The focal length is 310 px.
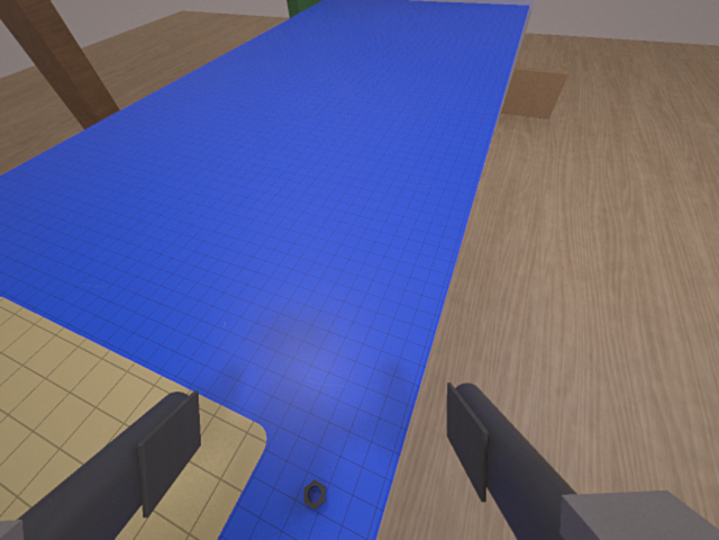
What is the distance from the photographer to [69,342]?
0.26 metres

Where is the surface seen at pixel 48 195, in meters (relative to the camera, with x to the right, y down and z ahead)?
(-0.404, -0.097, 0.400)

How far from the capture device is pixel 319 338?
0.26m

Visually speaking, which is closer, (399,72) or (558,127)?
(399,72)

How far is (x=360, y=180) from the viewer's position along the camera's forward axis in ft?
1.28

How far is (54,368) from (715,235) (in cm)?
221.8

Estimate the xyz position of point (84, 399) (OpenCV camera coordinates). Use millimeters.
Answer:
(-208, 98, 233)

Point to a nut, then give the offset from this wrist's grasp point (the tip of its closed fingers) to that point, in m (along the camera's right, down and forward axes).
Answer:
[307, 493], offset (-0.017, 0.075, 0.057)

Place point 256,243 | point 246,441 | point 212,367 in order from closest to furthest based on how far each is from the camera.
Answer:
point 246,441 < point 212,367 < point 256,243

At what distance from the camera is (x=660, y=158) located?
1.79 meters

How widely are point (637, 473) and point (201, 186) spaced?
129.7 centimetres

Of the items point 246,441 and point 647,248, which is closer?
point 246,441

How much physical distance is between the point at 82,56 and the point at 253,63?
140.1cm

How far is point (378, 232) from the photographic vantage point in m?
0.33

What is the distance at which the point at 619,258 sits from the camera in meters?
1.35

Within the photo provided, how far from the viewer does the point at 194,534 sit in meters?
0.18

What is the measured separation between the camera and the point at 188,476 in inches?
7.87

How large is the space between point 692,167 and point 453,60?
201.2cm
